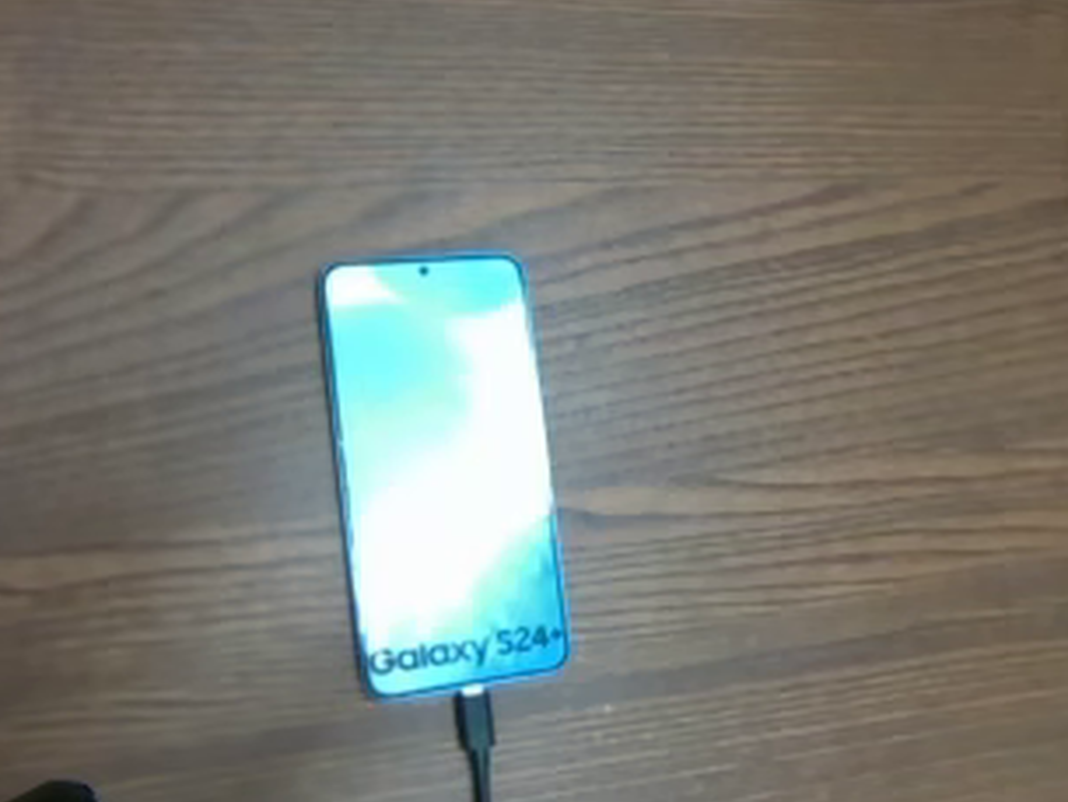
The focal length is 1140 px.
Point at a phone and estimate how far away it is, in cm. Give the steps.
Location: (425, 320)
Endpoints: (419, 262), (468, 683)
Apparent size = √((468 − 419)² + (683 − 262)²) = 424 px
True size ≈ 15.4 cm
Distance = focal length × true size / apparent size = 1140 × 15.4 / 424 = 41.4 cm
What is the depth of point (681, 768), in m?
0.44
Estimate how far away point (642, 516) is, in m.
0.45
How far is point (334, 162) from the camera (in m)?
0.42
